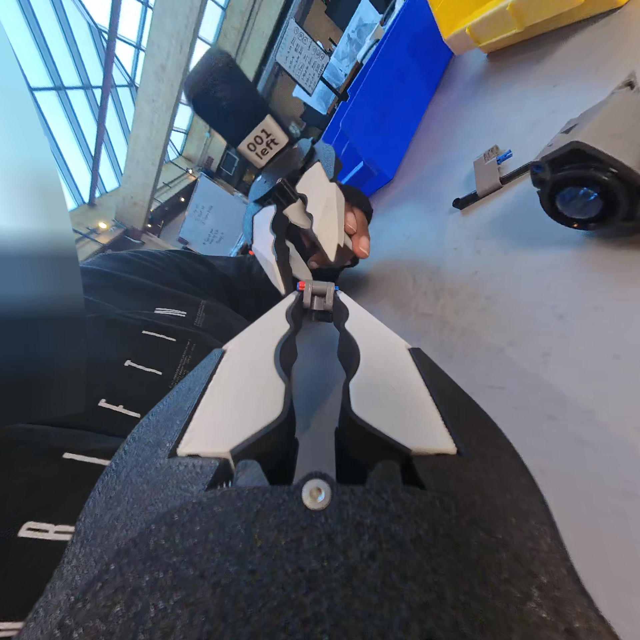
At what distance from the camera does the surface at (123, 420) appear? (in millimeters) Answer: 226 millimeters
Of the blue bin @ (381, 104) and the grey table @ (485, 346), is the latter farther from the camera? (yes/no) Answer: no
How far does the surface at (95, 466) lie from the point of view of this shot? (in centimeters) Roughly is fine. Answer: 20 centimeters
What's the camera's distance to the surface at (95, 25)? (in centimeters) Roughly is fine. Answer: 417 centimeters
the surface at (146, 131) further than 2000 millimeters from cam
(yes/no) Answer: yes
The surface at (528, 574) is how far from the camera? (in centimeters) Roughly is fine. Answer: 4 centimeters
